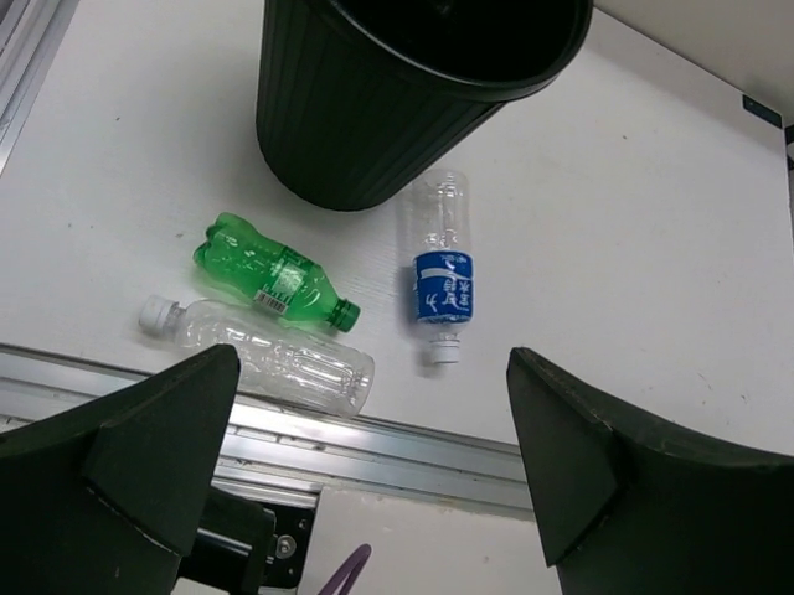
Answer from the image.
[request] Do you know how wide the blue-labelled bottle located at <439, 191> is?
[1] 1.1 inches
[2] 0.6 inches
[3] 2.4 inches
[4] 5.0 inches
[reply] 3
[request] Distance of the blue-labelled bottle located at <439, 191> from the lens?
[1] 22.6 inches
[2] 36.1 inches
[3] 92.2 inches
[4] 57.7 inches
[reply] 1
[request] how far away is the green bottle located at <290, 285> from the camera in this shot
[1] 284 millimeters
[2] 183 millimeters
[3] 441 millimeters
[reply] 3
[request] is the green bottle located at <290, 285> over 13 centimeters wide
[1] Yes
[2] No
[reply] 2
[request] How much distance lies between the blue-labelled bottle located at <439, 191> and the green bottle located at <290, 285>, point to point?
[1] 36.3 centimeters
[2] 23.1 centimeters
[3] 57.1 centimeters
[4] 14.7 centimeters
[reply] 2
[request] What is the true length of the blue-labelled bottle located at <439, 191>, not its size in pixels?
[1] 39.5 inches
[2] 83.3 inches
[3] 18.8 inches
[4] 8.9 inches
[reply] 4
